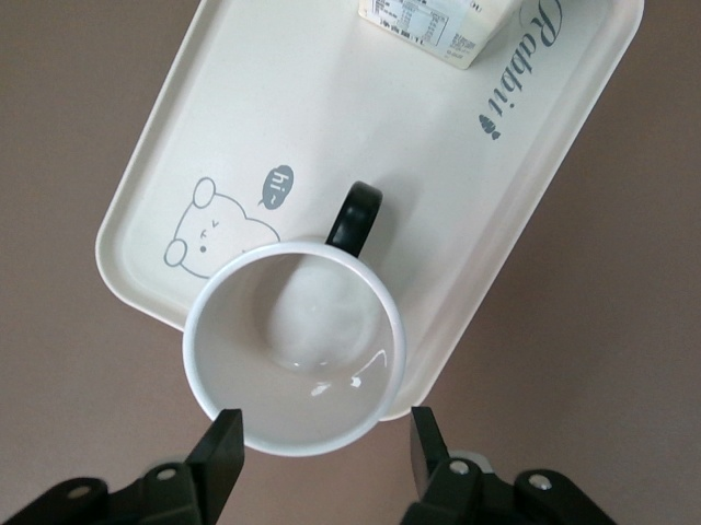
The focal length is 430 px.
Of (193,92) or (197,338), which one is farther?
(193,92)

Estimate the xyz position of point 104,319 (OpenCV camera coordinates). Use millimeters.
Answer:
(-158, 33, 267)

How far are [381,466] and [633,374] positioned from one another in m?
0.175

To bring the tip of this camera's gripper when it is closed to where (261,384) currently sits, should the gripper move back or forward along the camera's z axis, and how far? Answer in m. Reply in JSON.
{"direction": "forward", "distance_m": 0.065}

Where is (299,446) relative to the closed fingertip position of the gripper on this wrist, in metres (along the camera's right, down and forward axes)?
(-0.014, 0.018, 0.024)

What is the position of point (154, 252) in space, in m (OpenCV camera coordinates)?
(-0.122, -0.009, 0.260)

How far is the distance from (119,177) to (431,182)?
0.188 meters

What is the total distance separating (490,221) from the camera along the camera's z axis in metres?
0.260

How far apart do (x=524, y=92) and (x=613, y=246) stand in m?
0.110

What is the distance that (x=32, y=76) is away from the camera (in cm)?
24.7

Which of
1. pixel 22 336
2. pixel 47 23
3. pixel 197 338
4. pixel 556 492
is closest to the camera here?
pixel 556 492

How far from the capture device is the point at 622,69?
0.248m

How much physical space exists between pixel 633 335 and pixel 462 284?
4.60 inches

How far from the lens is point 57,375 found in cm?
27.1

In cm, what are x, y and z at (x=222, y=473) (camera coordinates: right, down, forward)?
(-4.2, 6.6, 13.4)

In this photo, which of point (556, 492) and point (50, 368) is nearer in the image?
point (556, 492)

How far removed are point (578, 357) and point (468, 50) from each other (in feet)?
0.651

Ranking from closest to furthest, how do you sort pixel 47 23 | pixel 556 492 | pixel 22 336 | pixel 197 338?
1. pixel 556 492
2. pixel 197 338
3. pixel 47 23
4. pixel 22 336

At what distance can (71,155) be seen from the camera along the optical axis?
25.3 centimetres

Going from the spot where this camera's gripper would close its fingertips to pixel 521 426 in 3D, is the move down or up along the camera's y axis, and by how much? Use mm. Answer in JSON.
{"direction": "down", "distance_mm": 42}

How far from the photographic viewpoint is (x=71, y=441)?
0.910 ft

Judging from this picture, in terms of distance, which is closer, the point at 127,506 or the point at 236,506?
the point at 127,506

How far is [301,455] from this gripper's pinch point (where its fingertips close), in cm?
3.4

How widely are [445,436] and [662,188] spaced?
0.678 ft

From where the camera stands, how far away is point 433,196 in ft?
0.845

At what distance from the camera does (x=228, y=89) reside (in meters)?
0.248

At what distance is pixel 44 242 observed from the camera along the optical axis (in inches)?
10.24
